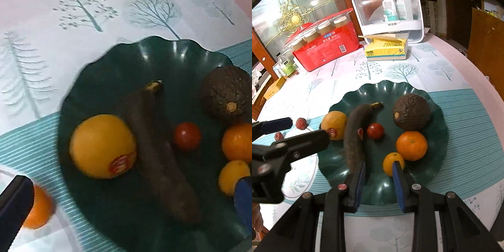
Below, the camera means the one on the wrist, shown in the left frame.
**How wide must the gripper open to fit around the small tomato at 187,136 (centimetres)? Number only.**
2.6

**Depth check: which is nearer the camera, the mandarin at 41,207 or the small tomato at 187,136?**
mandarin

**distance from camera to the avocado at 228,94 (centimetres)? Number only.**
20.7

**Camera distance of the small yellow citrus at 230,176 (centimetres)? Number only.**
20.1

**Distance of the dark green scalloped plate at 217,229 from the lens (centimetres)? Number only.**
19.1

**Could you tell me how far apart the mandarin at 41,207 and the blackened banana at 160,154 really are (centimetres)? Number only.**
10.8

